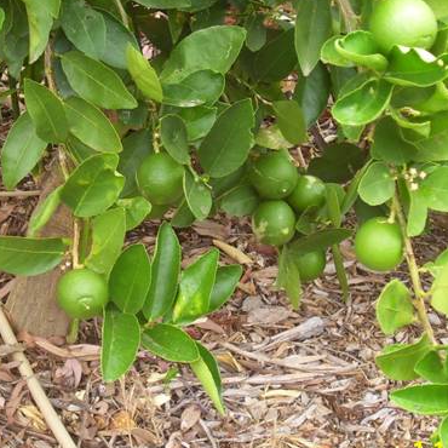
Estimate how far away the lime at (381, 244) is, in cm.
160.0
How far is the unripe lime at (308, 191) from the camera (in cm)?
186.0
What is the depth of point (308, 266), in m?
1.811
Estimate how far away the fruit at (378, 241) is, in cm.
160.0
